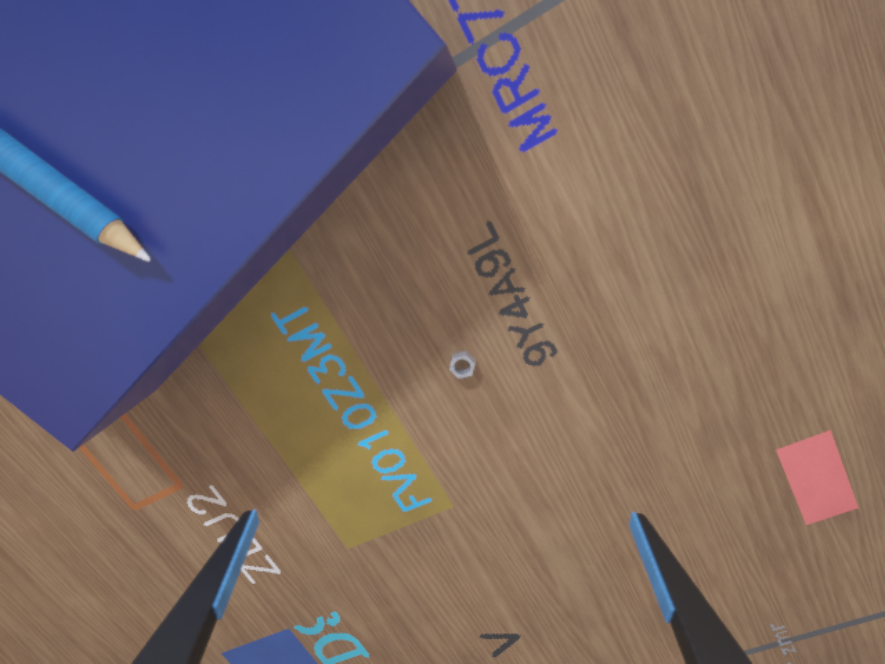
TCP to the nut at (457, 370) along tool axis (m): 0.084
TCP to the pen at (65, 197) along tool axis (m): 0.047
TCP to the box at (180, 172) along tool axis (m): 0.054
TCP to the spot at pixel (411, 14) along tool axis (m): 0.055
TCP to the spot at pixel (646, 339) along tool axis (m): 0.083
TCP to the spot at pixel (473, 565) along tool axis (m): 0.069
